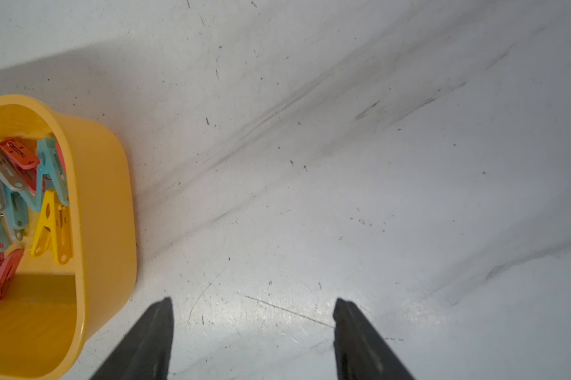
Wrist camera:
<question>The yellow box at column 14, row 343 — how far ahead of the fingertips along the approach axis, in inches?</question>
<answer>2.8</answer>
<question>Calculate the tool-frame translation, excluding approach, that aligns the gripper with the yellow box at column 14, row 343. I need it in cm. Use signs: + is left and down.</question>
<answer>(17.7, 12.8)</answer>
